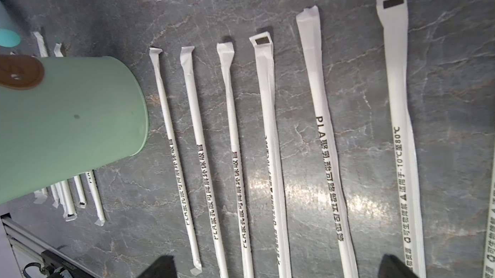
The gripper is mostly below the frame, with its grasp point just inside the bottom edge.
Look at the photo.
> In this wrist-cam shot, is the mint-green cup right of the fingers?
No
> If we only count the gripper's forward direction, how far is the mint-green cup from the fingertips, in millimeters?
81 millimeters
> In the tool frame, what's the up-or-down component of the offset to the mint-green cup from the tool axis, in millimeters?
12 millimeters up
